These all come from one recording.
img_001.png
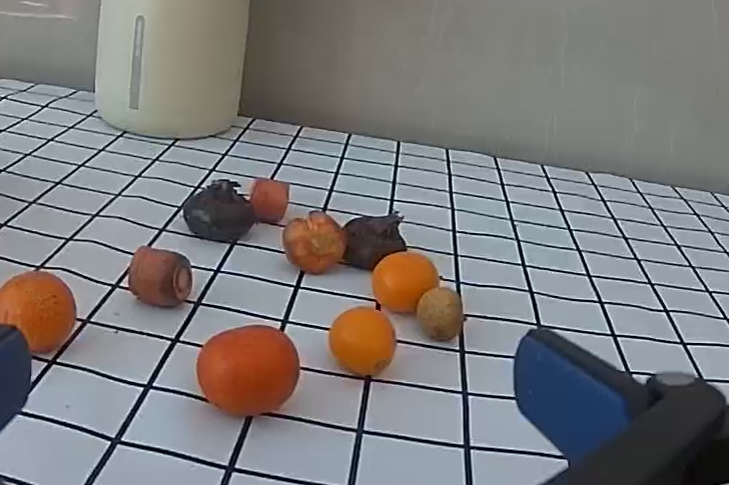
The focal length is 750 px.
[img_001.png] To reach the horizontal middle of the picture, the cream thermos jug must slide right.
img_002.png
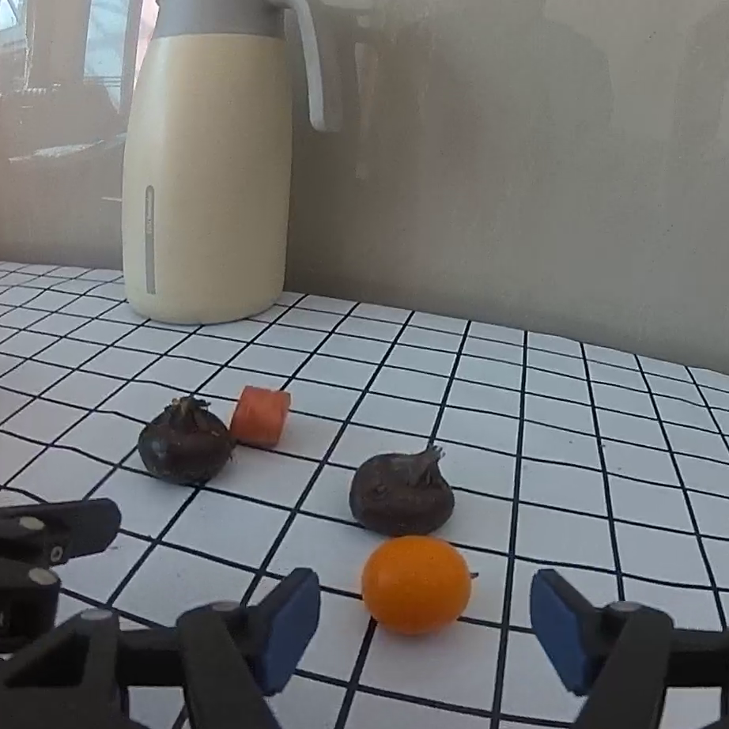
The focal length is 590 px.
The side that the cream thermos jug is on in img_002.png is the left.
